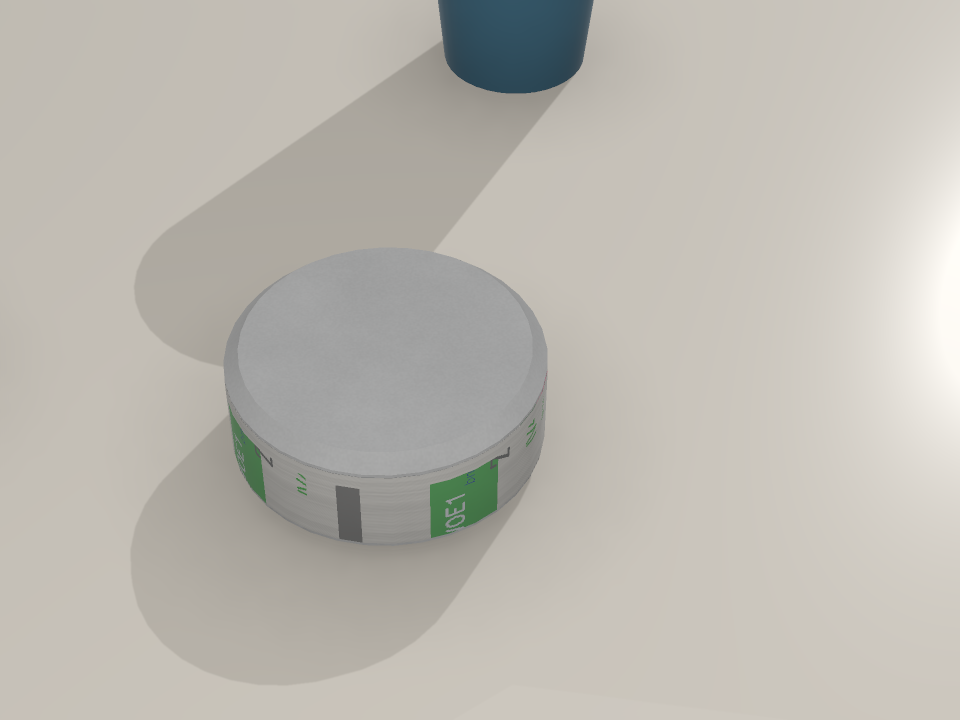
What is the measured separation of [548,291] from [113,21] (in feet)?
0.68

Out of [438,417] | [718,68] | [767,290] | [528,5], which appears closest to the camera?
[438,417]

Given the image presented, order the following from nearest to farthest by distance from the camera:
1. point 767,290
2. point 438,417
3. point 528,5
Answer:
1. point 438,417
2. point 767,290
3. point 528,5

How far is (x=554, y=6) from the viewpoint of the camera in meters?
0.57

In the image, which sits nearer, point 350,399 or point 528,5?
point 350,399

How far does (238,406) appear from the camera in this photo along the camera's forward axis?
1.455ft

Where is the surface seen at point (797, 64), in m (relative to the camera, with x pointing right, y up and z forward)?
(0.111, 0.103, 0.608)

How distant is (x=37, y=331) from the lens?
508mm

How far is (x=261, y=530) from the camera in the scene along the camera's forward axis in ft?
1.49

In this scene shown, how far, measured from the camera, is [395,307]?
1.527ft

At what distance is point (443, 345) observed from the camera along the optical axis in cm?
45.5

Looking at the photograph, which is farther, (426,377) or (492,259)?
(492,259)

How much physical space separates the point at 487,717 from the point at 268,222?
0.19m

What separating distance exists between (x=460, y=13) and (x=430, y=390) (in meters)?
0.18

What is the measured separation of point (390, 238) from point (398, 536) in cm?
12.6

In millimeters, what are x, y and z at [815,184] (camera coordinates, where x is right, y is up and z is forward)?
(108, 56, 560)

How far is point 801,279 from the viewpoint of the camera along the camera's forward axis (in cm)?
52.7

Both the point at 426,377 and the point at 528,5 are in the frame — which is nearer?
the point at 426,377

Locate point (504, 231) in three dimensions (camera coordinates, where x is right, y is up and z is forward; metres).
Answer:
(0.008, 0.040, 0.542)

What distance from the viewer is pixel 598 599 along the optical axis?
0.44 metres

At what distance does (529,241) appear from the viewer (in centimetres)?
53.9

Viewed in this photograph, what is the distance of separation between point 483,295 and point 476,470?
0.181 feet

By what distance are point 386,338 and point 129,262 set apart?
0.370ft
